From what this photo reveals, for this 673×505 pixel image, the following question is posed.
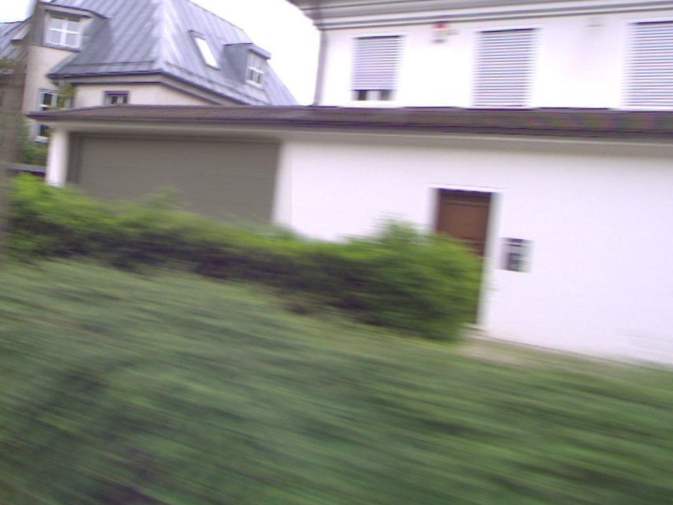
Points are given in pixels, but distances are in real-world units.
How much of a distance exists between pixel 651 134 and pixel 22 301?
9436 millimetres

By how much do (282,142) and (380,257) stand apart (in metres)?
7.90

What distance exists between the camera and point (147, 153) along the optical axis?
15529 mm

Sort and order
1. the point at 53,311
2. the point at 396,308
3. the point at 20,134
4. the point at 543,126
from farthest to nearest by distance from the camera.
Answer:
1. the point at 543,126
2. the point at 396,308
3. the point at 20,134
4. the point at 53,311

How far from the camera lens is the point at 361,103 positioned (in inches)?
674

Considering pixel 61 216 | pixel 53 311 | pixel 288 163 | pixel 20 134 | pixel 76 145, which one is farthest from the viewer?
pixel 76 145

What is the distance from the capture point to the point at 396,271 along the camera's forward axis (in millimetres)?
6186

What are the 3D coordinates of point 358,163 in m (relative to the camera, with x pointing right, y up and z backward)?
(0.36, 1.57, -13.02)

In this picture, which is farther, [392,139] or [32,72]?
[392,139]

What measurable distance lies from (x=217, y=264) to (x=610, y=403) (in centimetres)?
411

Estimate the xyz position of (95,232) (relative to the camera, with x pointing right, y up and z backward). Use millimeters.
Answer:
(-2720, 218, -7555)

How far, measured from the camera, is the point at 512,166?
467 inches

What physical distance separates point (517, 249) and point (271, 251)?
241 inches

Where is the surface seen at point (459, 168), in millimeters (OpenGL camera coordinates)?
(2012, 1365, -12232)

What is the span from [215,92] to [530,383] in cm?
1796

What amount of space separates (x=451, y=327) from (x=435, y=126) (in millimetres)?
6095

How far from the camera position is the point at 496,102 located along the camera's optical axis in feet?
44.6

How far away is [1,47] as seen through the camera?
25704 millimetres

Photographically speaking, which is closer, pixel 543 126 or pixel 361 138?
pixel 543 126

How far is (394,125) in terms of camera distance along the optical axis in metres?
12.3

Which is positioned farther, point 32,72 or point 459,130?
point 459,130

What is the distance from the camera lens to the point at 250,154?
14040 mm

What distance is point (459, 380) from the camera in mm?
7527
